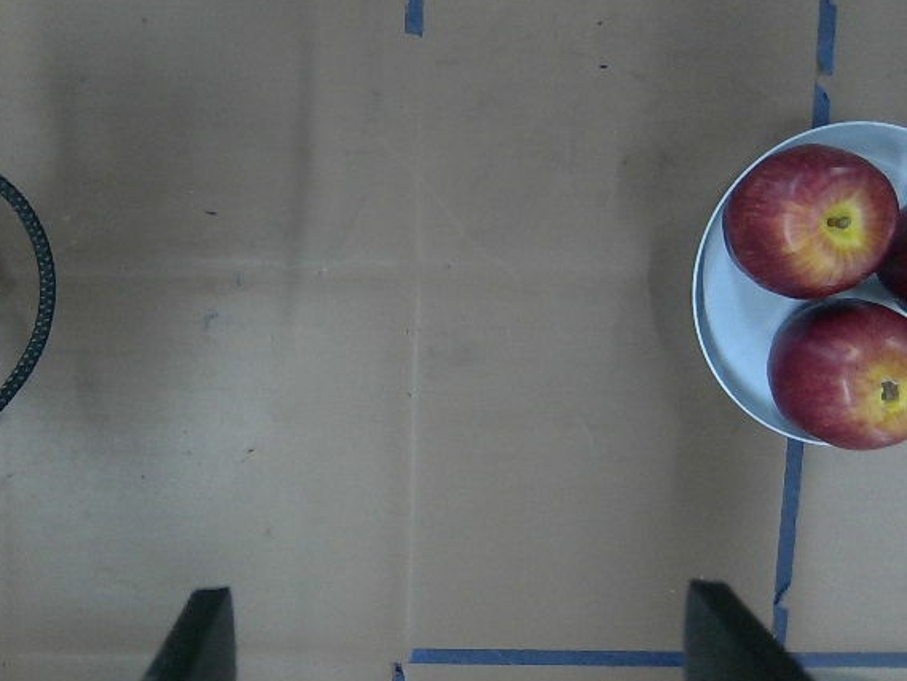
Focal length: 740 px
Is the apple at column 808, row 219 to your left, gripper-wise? Nope
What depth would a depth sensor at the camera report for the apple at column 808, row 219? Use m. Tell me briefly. The range from the camera to the apple at column 808, row 219 is 0.358 meters.
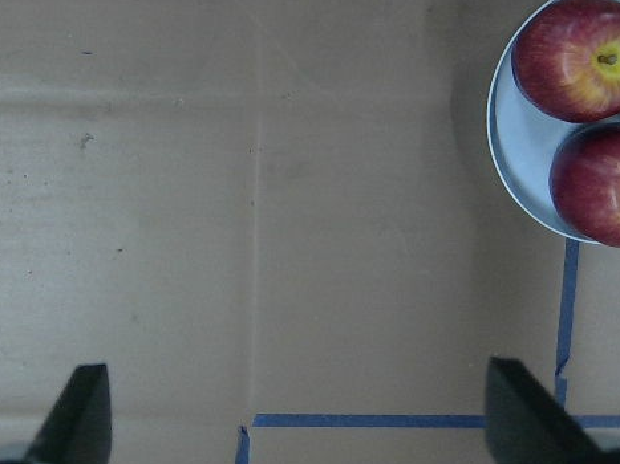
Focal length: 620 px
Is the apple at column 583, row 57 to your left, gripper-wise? Nope
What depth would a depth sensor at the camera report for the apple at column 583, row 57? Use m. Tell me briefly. The range from the camera to the apple at column 583, row 57 is 0.360 meters.
